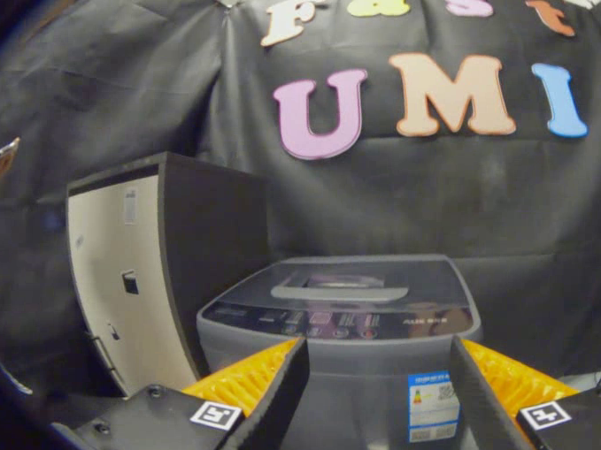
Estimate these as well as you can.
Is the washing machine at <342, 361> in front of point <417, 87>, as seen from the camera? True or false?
True.
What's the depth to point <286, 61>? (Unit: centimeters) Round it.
Around 84 cm.
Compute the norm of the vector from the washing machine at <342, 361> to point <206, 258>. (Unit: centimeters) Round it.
Around 26 cm.
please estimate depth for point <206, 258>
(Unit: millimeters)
Around 431 mm.
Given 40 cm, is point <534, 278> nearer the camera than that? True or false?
False.
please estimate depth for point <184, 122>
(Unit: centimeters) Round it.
Around 85 cm.
